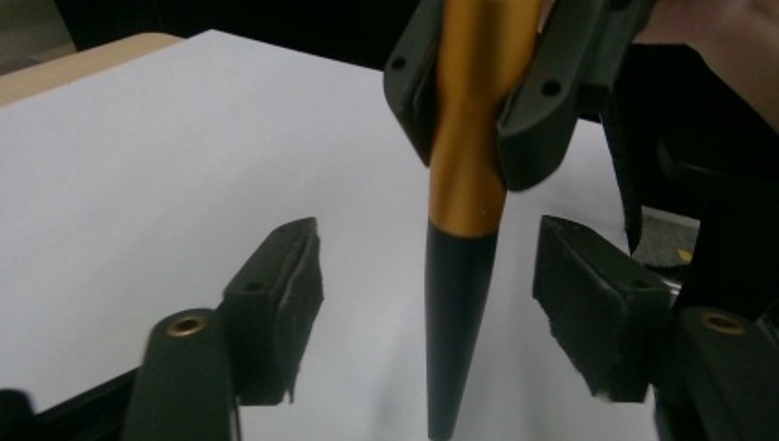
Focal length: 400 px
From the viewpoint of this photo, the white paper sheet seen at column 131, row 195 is 26.4 cm away.
